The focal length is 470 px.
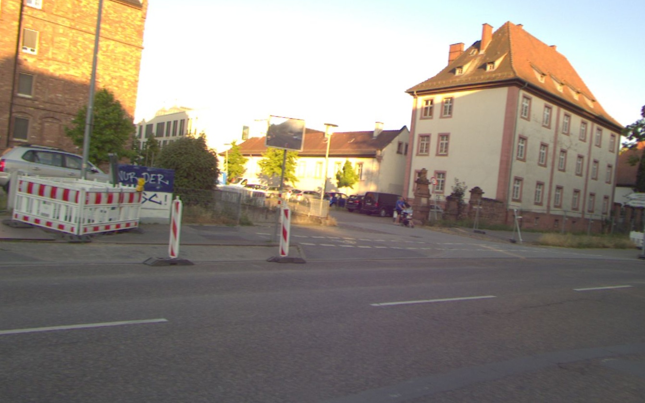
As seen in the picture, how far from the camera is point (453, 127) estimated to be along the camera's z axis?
41491mm

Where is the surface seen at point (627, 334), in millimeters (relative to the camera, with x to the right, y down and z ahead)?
(4398, 1846, 6590)

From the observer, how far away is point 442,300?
778 cm

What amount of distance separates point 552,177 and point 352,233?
3011cm

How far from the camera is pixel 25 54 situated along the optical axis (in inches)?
1716

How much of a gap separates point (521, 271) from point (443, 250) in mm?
3993

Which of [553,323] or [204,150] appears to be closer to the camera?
[553,323]

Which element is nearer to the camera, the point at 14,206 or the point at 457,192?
the point at 14,206

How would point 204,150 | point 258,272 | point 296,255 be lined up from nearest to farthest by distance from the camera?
point 258,272 < point 296,255 < point 204,150

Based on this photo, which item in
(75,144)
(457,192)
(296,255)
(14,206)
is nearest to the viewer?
(296,255)

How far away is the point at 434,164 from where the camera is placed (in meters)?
42.9

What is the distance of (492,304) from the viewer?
7.81 meters

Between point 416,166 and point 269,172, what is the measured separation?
57.3ft

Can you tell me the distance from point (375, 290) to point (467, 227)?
82.1 ft

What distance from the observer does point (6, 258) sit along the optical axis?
8.22 m

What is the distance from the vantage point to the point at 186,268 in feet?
29.5

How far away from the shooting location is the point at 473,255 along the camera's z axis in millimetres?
16149

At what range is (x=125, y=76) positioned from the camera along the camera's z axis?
4854 cm

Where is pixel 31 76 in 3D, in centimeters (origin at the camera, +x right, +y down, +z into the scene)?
(-2602, -1077, 4414)

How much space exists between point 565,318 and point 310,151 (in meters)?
52.1

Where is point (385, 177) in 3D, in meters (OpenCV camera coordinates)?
(6.66, -2.37, 49.14)

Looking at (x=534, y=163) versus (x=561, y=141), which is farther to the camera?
(x=561, y=141)

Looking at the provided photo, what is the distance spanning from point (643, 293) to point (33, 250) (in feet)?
43.6
